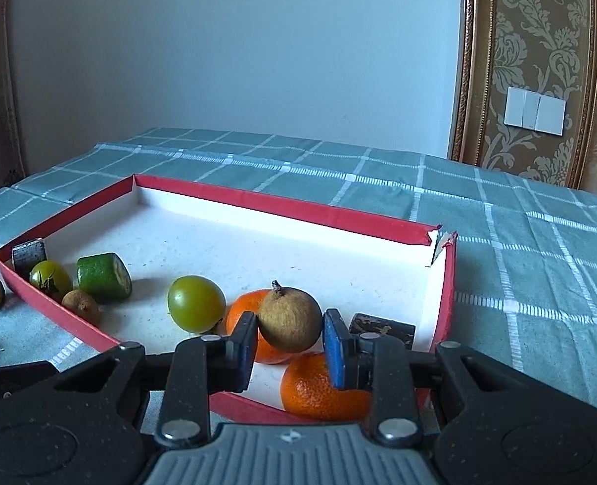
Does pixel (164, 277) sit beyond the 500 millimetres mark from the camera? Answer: Nope
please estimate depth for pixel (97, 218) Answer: Approximately 32.8 centimetres.
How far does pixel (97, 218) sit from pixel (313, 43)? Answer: Around 63.9 centimetres.
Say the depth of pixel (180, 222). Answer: I'd estimate 34.1 centimetres.
